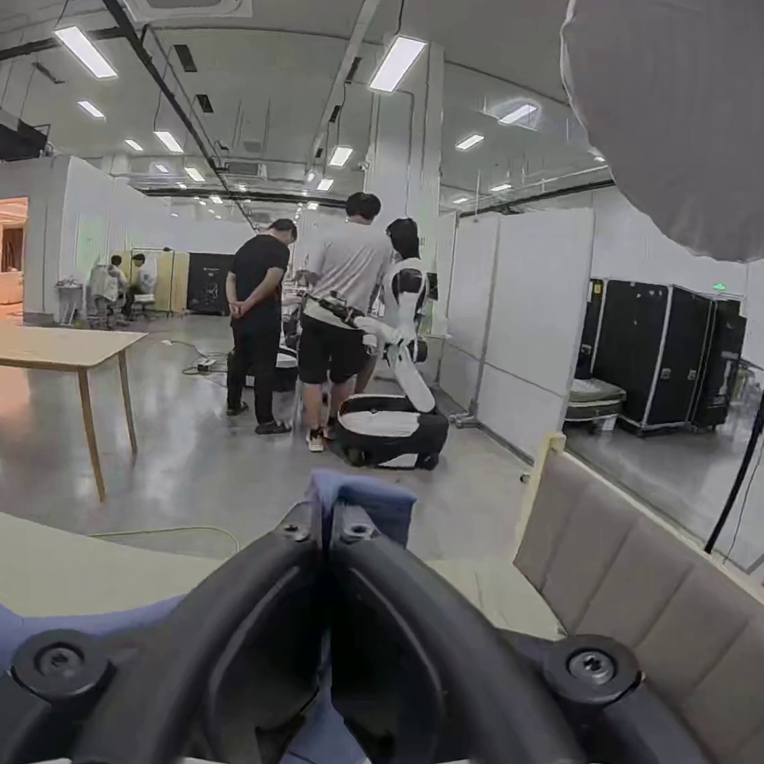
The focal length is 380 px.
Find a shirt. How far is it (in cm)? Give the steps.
Location: (353, 259)
Endpoints: (312, 254), (374, 288)
Apparent size = √((374 - 312)² + (288 - 254)²) = 71 px
True size ≈ 41.9 cm
Depth = focal length · true size / apparent size = 380 · 41.9 / 71 = 224.3 cm
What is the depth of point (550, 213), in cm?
229.0
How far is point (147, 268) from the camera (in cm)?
665.3
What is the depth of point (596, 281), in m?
3.600
